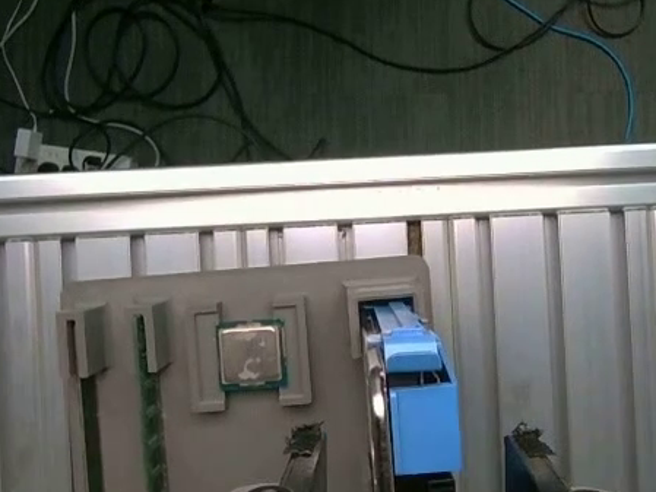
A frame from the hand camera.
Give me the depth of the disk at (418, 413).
17.3 cm.
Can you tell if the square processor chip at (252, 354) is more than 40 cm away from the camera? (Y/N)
N.
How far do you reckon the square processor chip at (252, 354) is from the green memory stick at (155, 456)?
7.4 cm.
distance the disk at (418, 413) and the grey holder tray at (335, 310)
15.4 cm.
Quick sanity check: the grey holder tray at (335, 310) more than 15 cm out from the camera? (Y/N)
Y.
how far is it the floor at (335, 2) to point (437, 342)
110.6 cm.
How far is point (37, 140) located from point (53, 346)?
96.1 cm.
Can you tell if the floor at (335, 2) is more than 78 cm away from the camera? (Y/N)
Y.
